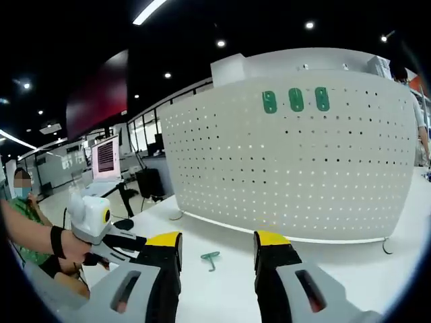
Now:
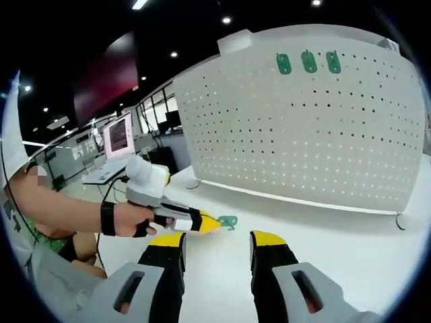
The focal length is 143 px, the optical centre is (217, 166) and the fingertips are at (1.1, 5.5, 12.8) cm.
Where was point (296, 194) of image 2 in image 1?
[278, 230]
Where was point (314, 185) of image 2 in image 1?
[296, 222]
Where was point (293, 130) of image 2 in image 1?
[276, 171]
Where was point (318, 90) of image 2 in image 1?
[304, 130]
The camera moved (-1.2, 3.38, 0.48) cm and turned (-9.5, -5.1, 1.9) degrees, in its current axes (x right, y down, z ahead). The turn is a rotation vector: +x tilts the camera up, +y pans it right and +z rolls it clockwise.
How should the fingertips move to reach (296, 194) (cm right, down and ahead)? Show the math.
In image 1: (278, 230)
Lens distortion: too large to triangulate
Estimated depth ~ 30.4 cm
Right of the camera ~ 19.1 cm
Down from the camera ~ 6.7 cm
Offset = (right, down, depth) - fingertips = (19.1, 6.7, 30.4) - (1.1, 5.5, 12.8) = (18.0, 1.2, 17.6) cm
Would the fingertips close on that exact spot? no
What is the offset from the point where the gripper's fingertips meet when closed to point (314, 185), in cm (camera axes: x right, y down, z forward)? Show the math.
In image 1: (296, 222)
Lens distortion: too large to triangulate
Estimated depth ~ 26.5 cm
Right of the camera ~ 21.8 cm
Down from the camera ~ 4.3 cm
Offset = (right, down, depth) - fingertips = (21.8, 4.3, 26.5) - (1.1, 5.5, 12.8) = (20.7, -1.2, 13.7) cm
Would the fingertips close on that exact spot? no
